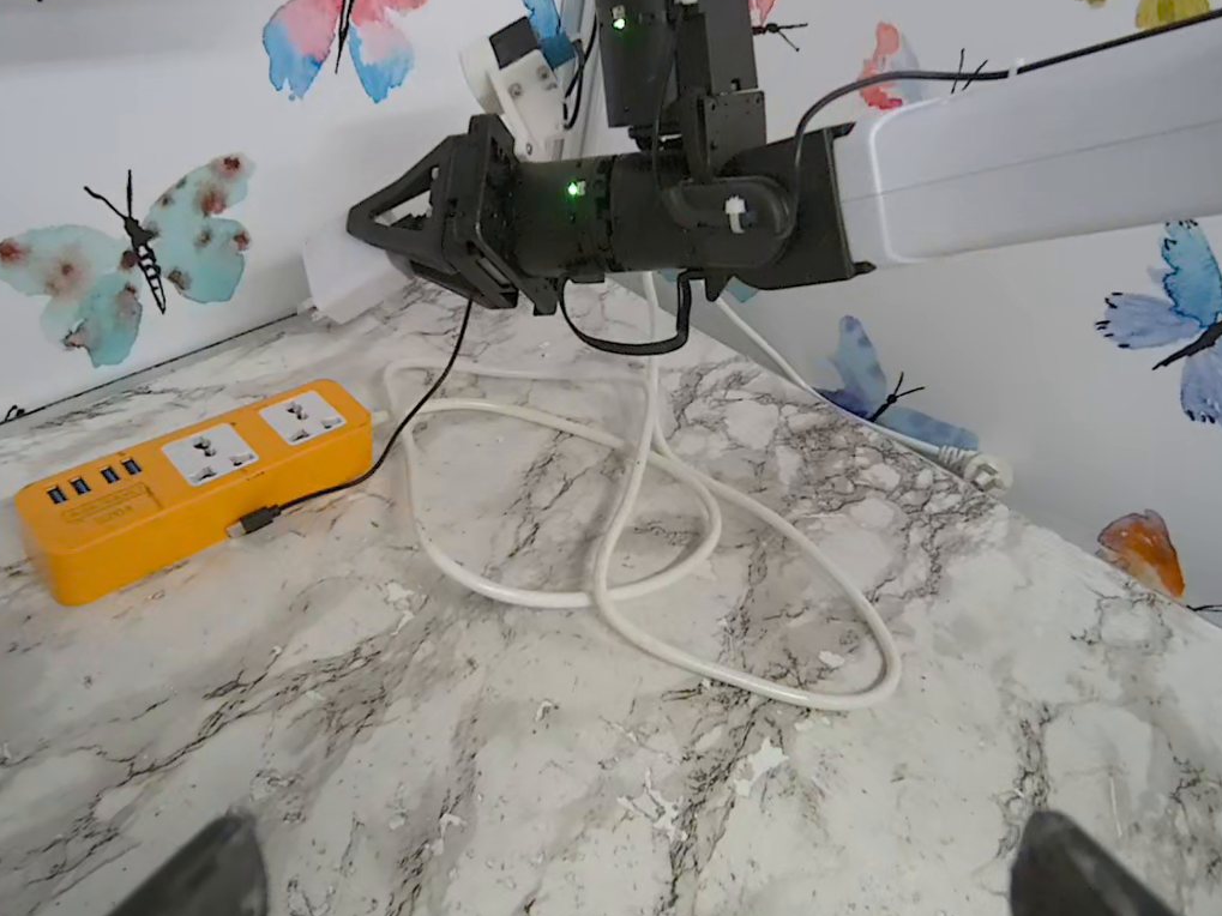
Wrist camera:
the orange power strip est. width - 5.4 cm.
